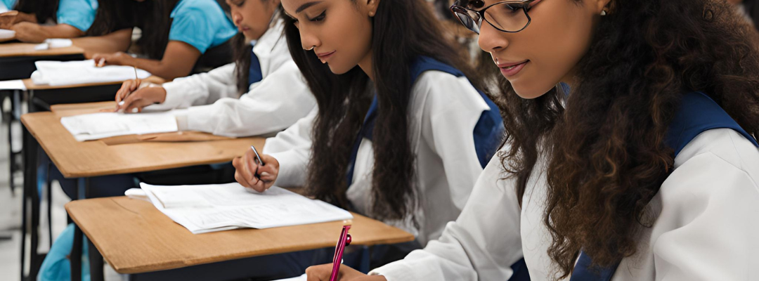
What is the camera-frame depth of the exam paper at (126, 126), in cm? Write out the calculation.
Edge pixels: (66, 129), (175, 118)
Actual size across the line of sight ≈ 34.0 cm
Apparent size = √((175 − 66)² + (129 − 118)²) = 110 px
Focal length ≈ 770 px
Distance from the camera = focal length × actual size / apparent size = 770 × 34.0 / 110 = 238.0 cm
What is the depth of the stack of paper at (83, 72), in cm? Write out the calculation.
Edge pixels: (30, 76), (149, 73)
Actual size across the line of sight ≈ 39.8 cm
Apparent size = √((149 − 30)² + (76 − 73)²) = 119 px
Distance from the camera = focal length × actual size / apparent size = 770 × 39.8 / 119 = 257.5 cm
